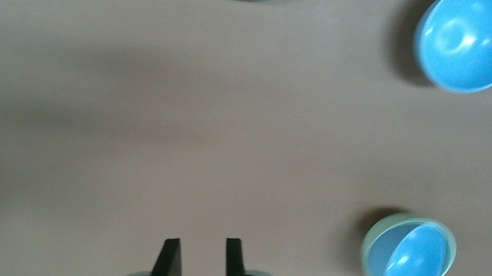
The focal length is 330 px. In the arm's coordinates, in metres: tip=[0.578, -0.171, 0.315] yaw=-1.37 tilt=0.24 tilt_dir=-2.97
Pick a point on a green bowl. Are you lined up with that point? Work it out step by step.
Green bowl: pixel (370, 241)
Going straight down, the gripper lands at: (217, 104)
Gap right in the picture ~ 0.222 m
Gap up in the picture ~ -0.200 m
Picture right, in the arm's axes = (cos(yaw), sin(yaw)) = (cos(-1.37), sin(-1.37)) = (0.199, -0.980)
Picture up, in the arm's axes = (-sin(yaw), cos(yaw)) = (0.980, 0.199)
Move = gap right * picture right + gap up * picture up = 0.222 * (0.199, -0.980) + (-0.200) * (0.980, 0.199) = (-0.152, -0.257) m
Target = tip + move = (0.578, -0.171) + (-0.152, -0.257) = (0.426, -0.428) m
Distance to move = sqrt((-0.152)**2 + (-0.257)**2) = 0.299 m
Lined up (within 0.02 m)? 0.299 >= 0.02, so no
